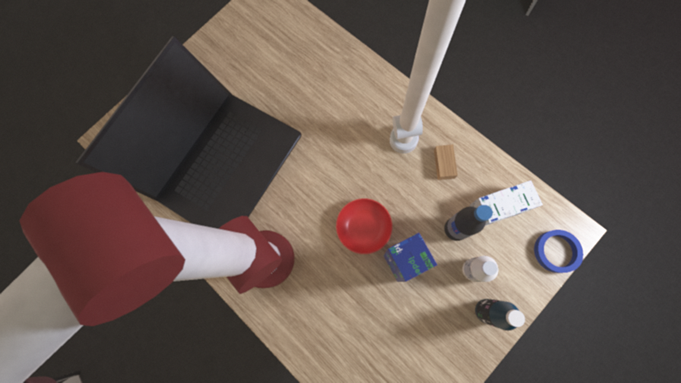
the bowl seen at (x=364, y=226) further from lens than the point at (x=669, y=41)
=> No.
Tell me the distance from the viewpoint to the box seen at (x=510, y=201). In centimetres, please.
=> From the lens, the box seen at (x=510, y=201) is about 84.8 cm away.
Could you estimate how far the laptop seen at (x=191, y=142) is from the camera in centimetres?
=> The estimated depth of the laptop seen at (x=191, y=142) from the camera is 99.8 cm.
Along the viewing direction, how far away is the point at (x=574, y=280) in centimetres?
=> The point at (x=574, y=280) appears at a camera distance of 164.2 cm.
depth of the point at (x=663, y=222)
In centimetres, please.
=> Measured from the camera, the point at (x=663, y=222) is 167.2 cm away.
